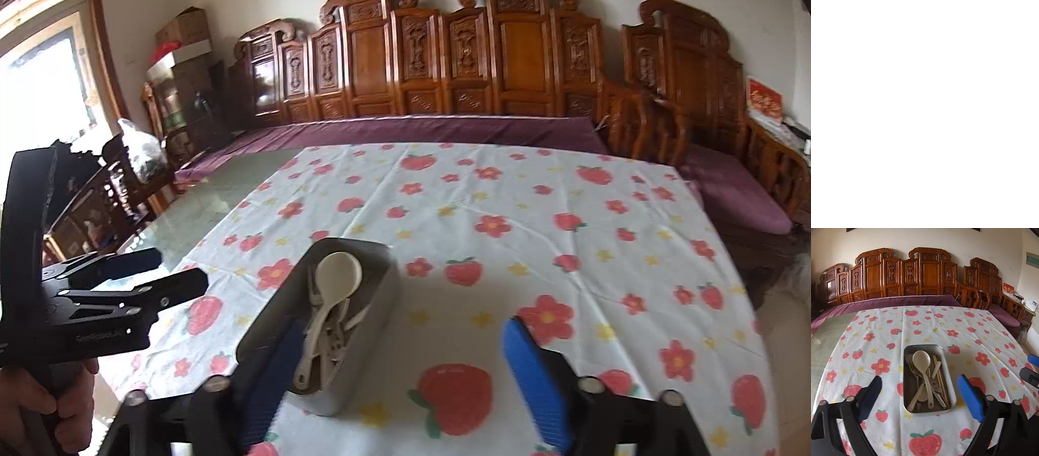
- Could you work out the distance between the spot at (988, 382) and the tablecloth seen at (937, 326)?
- The distance is about 348 millimeters.
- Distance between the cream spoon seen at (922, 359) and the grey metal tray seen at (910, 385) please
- I'd say 87 millimeters.
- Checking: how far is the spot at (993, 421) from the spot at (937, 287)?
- That's roughly 1392 millimeters.
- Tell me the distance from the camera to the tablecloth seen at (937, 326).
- I'd estimate 530 millimeters.
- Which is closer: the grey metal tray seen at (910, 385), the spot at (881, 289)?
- The grey metal tray seen at (910, 385) is in front.
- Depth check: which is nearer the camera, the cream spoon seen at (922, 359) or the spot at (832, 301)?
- The cream spoon seen at (922, 359) is nearer.
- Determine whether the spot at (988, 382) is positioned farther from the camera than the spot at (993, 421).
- Yes
